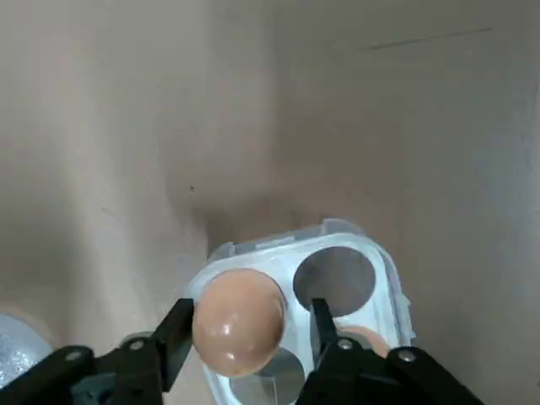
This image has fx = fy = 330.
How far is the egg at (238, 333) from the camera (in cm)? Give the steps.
True span ≈ 4.2 cm
Opposite edges: (238, 268), (238, 375)
Span in the image = 375 − 268 = 107 px
Depth = focal length × true span ÷ span in the image = 330 × 4.2 ÷ 107 = 13.0 cm
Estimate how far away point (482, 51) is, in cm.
16.5
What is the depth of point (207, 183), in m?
0.18
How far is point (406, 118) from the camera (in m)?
0.17
